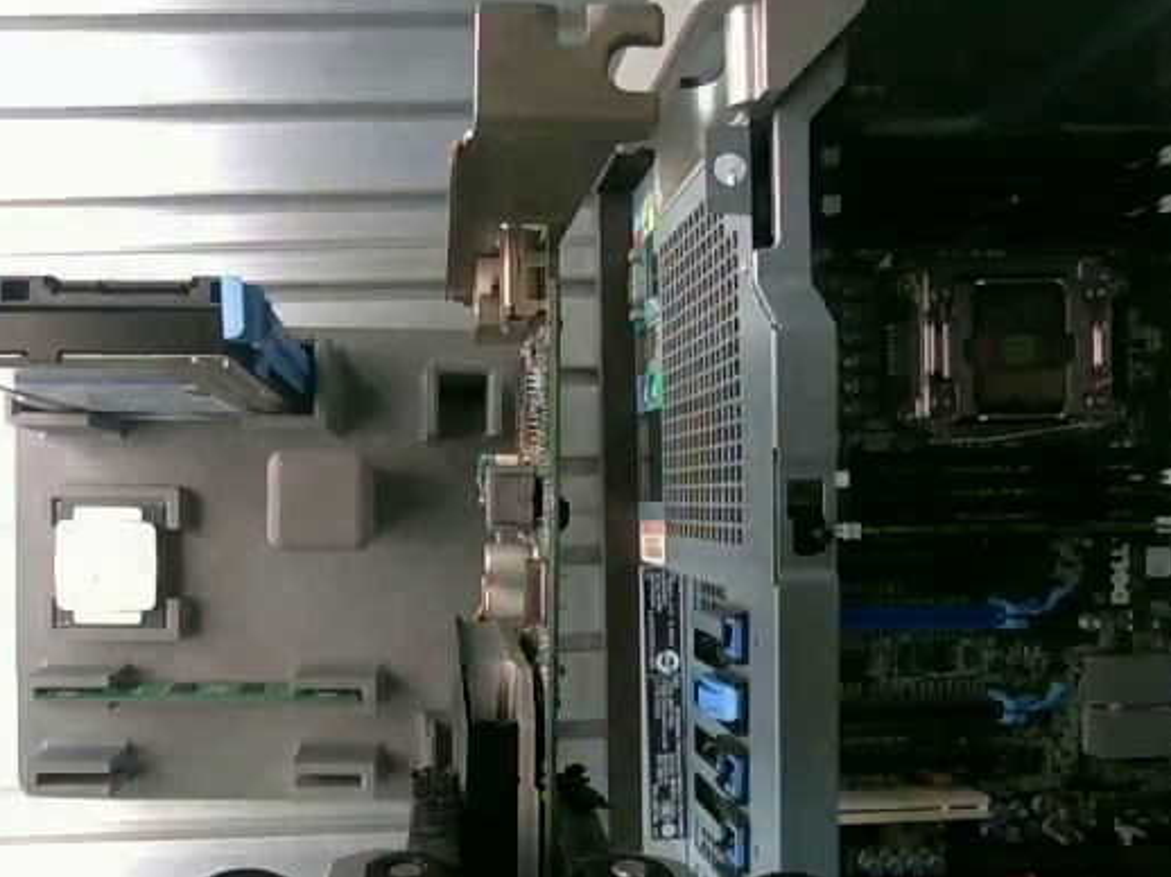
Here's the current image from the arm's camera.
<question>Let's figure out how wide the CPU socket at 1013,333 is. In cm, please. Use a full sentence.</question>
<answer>The real-world width of the CPU socket at 1013,333 is close to 8.6 centimeters.</answer>
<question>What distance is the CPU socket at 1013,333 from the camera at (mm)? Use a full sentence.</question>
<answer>The CPU socket at 1013,333 sits 382 millimeters from the camera.</answer>
